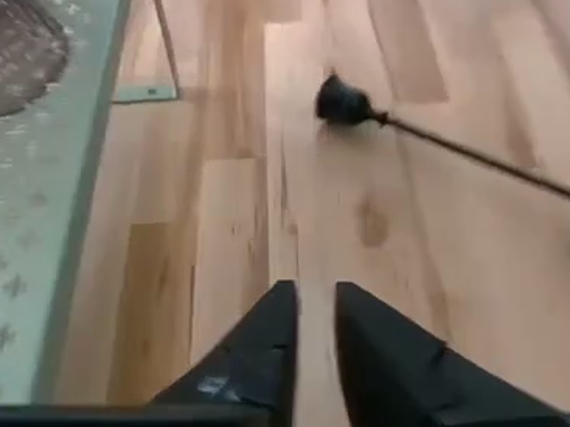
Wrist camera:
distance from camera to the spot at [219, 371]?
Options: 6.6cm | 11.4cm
6.6cm

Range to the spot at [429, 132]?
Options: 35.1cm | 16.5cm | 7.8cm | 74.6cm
35.1cm

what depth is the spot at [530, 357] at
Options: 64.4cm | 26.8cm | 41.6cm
26.8cm

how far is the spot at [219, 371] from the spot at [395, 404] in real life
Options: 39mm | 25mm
25mm

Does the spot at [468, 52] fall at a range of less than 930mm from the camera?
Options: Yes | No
Yes

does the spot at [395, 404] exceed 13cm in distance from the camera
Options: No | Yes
No

